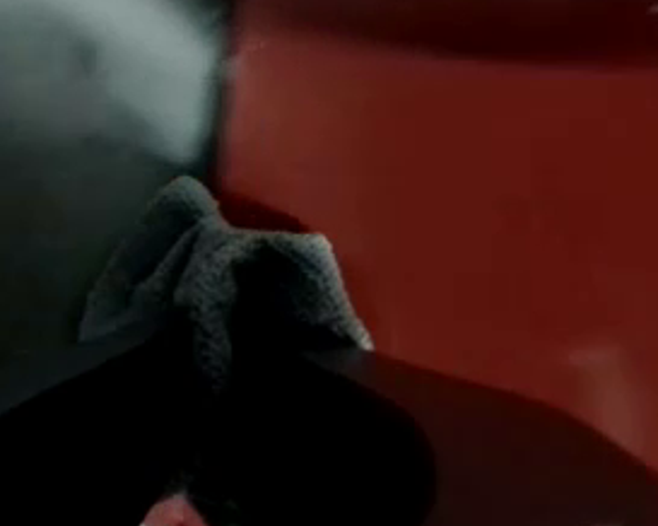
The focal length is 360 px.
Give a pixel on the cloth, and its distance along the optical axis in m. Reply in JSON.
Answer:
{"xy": [235, 290], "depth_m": 0.105}

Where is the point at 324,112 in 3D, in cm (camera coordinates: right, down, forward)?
(0.0, -4.8, 11.2)

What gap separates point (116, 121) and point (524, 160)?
0.14 m

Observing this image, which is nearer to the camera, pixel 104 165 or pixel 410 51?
pixel 410 51

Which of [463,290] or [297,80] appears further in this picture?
[297,80]

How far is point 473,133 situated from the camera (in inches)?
3.48

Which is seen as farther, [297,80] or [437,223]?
[297,80]

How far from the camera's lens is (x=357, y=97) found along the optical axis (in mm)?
105

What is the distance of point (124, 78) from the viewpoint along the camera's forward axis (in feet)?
0.41

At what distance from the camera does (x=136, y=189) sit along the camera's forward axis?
0.447ft

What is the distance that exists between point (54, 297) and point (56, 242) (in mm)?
21

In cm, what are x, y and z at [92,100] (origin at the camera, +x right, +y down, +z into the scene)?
(-9.5, -6.3, 11.6)

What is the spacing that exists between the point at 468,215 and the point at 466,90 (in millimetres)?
32

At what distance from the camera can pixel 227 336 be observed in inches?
4.05

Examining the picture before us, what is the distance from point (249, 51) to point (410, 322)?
11.9cm

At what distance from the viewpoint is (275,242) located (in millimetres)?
106

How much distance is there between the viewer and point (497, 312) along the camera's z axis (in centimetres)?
8.7

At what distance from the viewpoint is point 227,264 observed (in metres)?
0.10
